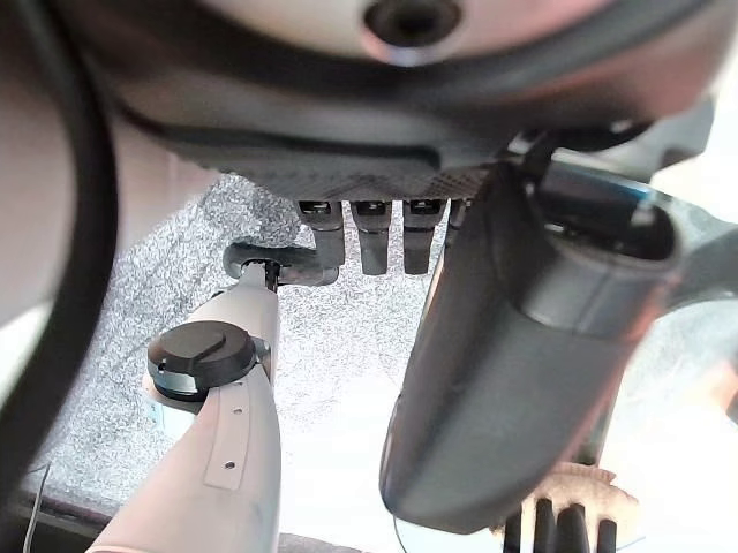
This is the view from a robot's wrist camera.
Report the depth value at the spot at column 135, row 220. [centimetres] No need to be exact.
Approximately 11 centimetres

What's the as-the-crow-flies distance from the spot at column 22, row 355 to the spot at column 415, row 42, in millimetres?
Approximately 108 millimetres

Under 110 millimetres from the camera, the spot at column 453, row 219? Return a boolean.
False

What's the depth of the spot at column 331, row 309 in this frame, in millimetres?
Approximately 677 millimetres

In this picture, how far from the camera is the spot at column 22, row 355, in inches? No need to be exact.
Approximately 3 inches

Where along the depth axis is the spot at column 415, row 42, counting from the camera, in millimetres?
Approximately 45 millimetres

